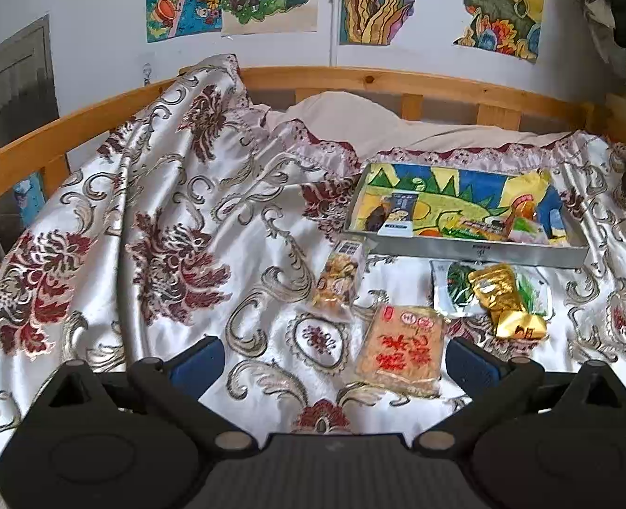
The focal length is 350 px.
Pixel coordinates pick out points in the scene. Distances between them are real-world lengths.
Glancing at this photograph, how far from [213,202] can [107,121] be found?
0.267 m

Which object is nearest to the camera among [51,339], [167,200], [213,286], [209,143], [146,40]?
[51,339]

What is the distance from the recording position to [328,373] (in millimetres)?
296

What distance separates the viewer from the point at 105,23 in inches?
30.48

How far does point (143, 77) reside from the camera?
873 millimetres

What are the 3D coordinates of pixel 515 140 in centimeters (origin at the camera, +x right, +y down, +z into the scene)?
(46.9, -26.9, 68.0)

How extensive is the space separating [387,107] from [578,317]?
650 millimetres

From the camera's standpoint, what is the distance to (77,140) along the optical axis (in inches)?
17.78

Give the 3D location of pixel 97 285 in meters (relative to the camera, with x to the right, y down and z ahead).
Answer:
(-0.182, 0.025, 0.251)

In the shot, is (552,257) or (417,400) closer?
(417,400)

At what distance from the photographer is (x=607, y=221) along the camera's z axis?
456 mm

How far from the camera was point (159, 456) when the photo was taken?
5.1 centimetres

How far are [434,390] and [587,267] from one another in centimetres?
32.5

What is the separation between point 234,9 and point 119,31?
1.328ft

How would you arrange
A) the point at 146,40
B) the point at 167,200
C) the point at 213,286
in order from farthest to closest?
the point at 146,40 > the point at 167,200 > the point at 213,286

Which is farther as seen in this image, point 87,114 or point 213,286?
point 87,114

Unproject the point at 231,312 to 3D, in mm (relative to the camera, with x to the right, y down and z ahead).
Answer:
(-82, 58, 342)

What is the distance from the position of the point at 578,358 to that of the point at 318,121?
655 mm

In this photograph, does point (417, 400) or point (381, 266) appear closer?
point (417, 400)

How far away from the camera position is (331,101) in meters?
0.742

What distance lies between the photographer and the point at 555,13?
0.578 metres

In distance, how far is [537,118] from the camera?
0.707 m

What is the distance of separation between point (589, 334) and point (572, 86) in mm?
782
